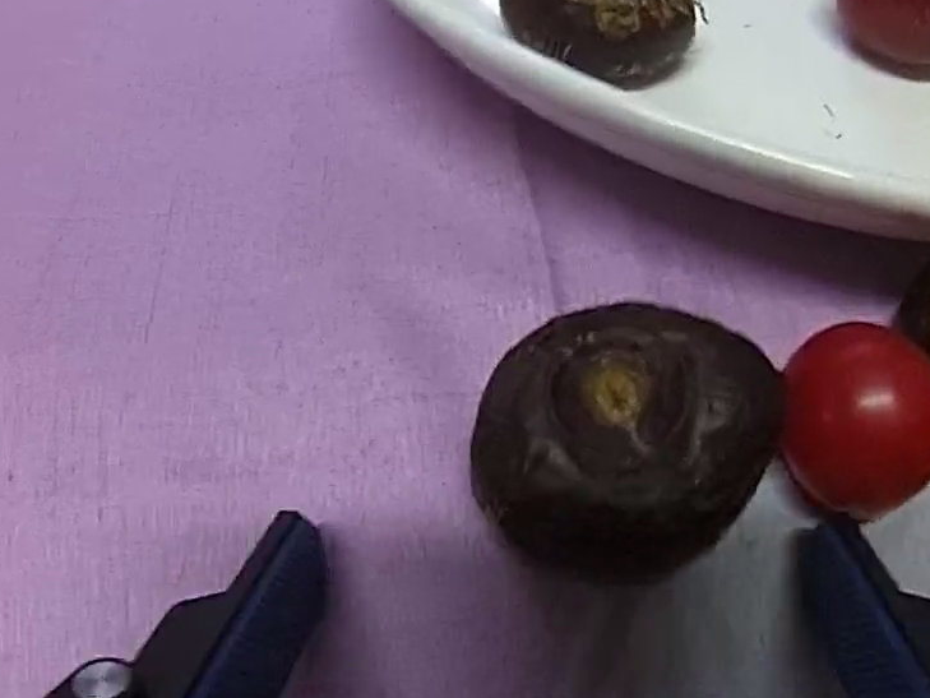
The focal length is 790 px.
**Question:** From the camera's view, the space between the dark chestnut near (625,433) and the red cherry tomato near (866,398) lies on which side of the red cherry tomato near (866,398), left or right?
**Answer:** left

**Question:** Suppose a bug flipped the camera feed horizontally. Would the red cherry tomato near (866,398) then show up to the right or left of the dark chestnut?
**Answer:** left

